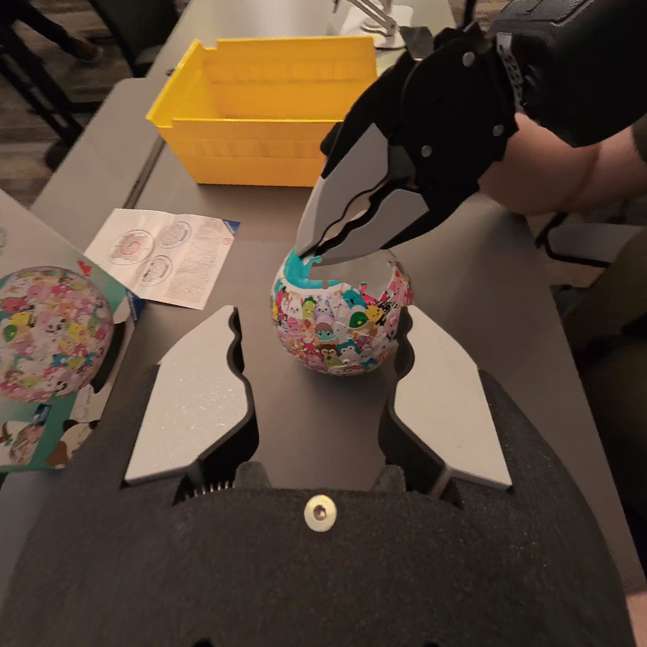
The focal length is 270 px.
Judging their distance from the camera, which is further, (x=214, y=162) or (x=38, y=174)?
(x=38, y=174)

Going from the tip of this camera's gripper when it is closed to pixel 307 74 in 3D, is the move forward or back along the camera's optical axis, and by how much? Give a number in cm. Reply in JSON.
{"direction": "forward", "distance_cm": 30.5}

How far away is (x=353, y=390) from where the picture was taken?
0.288 metres

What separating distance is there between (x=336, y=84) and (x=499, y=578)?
604 mm

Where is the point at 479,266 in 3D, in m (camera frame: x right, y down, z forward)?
(0.197, -0.072, 0.344)

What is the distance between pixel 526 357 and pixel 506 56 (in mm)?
266

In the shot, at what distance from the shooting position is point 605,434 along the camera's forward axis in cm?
31.7

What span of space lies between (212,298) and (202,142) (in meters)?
0.214

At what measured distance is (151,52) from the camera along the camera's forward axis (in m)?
0.846

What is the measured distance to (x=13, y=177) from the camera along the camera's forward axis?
1616 mm

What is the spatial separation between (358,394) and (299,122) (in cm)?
32.4

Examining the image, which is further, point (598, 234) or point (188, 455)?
point (598, 234)

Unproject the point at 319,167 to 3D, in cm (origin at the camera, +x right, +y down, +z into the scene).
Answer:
(-0.5, -22.1, 38.5)

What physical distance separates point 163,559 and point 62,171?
26.89 inches

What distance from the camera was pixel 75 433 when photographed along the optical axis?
0.262 m

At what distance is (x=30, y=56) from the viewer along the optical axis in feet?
5.240

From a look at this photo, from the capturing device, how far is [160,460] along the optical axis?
2.40 inches

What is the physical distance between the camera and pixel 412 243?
1.199 feet

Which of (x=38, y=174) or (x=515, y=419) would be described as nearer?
(x=515, y=419)

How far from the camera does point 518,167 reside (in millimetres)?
293

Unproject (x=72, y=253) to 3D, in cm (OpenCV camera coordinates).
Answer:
(-23.5, -6.5, 25.4)

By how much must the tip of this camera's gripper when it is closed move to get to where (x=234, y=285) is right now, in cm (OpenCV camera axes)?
(-11.5, -4.1, 20.9)

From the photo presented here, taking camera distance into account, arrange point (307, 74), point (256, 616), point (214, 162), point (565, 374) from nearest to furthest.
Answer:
point (256, 616), point (565, 374), point (214, 162), point (307, 74)

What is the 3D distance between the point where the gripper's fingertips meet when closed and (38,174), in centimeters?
239.8

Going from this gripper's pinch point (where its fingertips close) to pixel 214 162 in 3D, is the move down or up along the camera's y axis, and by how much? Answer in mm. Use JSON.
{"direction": "up", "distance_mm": 226}

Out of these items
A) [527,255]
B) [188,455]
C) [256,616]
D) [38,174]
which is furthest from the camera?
[38,174]

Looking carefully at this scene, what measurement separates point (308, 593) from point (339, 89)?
23.85 inches
